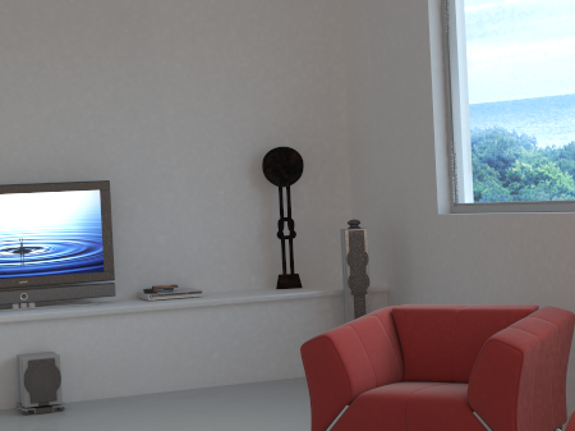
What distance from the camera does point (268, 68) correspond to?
921 cm

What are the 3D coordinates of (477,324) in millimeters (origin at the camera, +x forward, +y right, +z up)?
(5938, 992, -568)

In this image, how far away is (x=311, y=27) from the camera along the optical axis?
9340mm

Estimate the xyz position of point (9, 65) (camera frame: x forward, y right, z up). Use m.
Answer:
(8.47, -2.08, 1.12)

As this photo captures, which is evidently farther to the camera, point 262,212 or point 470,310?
point 262,212

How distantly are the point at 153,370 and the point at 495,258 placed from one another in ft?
8.59

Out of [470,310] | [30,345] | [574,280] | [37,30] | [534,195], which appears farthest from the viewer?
[37,30]

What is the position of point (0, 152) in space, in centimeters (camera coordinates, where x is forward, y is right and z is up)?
(844, -214, 47)

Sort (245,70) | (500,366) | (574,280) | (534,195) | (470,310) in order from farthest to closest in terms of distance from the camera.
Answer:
1. (245,70)
2. (534,195)
3. (574,280)
4. (470,310)
5. (500,366)

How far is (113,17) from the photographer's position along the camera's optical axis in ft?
28.7

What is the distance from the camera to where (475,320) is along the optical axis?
595 centimetres

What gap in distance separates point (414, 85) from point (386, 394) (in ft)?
11.1

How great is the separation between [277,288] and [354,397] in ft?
11.3

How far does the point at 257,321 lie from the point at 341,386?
300cm

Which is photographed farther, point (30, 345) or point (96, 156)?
point (96, 156)

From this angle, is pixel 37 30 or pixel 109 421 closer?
pixel 109 421

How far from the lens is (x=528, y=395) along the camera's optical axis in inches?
209

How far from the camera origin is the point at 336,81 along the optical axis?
9.42m

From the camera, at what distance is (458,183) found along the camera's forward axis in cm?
803

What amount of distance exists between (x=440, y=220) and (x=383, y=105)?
121 cm

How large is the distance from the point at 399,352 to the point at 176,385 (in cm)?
265

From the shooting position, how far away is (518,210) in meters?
7.27

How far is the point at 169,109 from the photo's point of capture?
8.90 meters
